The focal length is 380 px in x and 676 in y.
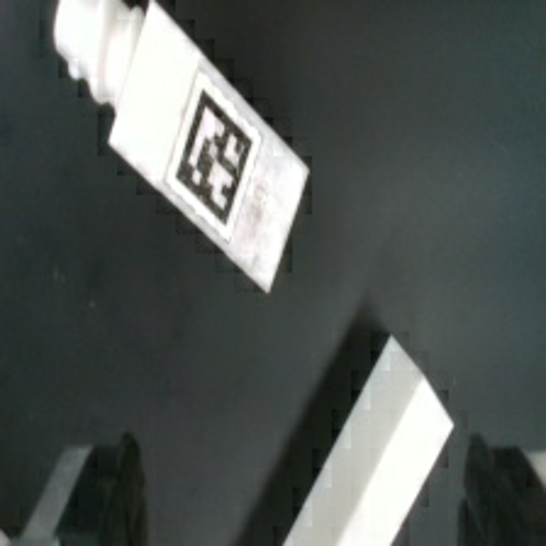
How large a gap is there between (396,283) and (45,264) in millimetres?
154

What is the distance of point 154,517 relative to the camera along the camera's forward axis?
0.584ft

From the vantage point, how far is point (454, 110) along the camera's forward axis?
0.179 m

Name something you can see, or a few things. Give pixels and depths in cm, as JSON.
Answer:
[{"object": "white leg", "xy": [208, 147], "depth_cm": 13.3}, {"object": "panel", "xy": [391, 452], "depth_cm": 16.1}]

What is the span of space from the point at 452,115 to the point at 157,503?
0.555 ft

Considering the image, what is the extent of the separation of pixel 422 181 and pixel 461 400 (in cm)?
7.0

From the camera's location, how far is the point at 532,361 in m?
0.204

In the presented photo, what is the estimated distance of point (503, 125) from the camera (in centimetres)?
18.5

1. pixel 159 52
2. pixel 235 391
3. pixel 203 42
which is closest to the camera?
pixel 159 52

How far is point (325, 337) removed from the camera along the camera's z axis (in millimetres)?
182

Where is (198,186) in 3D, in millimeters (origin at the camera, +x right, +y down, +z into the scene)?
(-27, -16, 134)

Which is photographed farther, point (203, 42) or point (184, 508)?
point (184, 508)

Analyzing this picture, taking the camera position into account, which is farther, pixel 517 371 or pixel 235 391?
pixel 517 371

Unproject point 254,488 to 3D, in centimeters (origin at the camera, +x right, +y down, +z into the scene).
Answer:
(-1.1, 5.9, 18.5)

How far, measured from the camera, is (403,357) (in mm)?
176

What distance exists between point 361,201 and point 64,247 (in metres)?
0.127

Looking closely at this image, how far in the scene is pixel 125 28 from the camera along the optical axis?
0.128m

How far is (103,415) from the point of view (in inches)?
6.61
